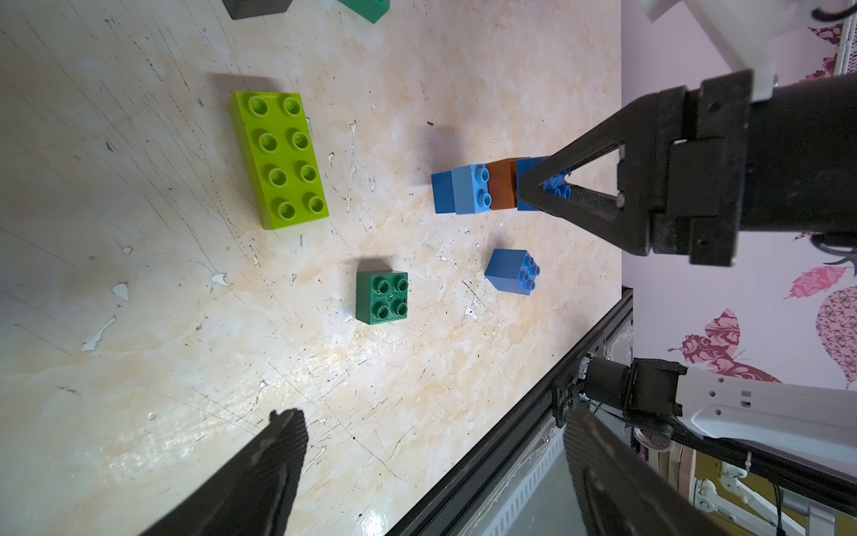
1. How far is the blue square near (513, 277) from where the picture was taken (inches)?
about 11in
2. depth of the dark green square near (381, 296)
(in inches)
about 8in
